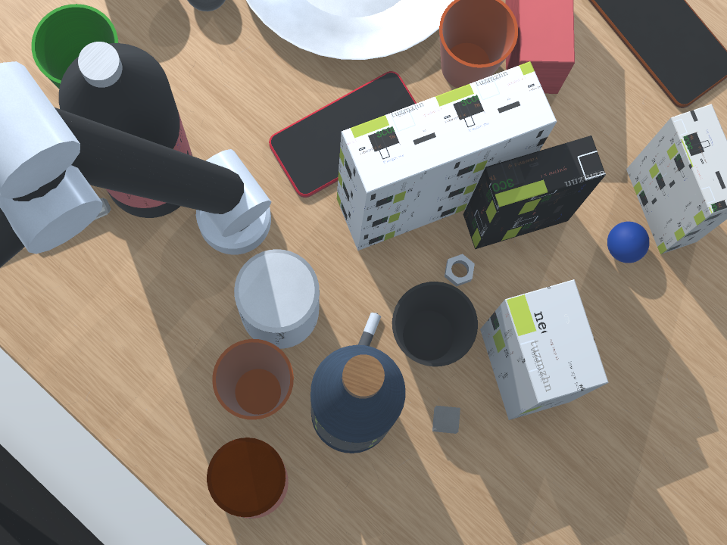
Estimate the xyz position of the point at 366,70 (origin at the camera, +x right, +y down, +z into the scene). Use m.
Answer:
(0.003, -0.199, 1.299)

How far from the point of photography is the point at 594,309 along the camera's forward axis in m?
1.261

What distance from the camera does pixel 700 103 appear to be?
130.5cm

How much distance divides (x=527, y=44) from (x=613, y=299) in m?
0.257

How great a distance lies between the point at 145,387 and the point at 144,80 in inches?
13.29

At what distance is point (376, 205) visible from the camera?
1104 millimetres

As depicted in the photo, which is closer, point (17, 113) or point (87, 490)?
point (17, 113)

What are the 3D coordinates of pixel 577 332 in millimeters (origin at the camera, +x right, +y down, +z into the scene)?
(177, 50, 1086)

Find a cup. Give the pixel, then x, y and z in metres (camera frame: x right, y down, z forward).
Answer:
(475, 39), at (0.110, -0.229, 1.295)

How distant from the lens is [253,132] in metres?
1.282

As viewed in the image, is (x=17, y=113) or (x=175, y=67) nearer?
(x=17, y=113)

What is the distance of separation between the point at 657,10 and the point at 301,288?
0.475 meters

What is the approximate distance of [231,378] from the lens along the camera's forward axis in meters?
1.199

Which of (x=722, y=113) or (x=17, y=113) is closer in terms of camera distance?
(x=17, y=113)

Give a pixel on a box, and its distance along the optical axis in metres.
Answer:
[437, 153], 1.056 metres

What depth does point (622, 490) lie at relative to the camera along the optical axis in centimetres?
122.8

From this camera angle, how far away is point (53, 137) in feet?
2.386

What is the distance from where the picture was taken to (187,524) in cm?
120.8

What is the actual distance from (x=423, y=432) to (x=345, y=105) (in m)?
0.325
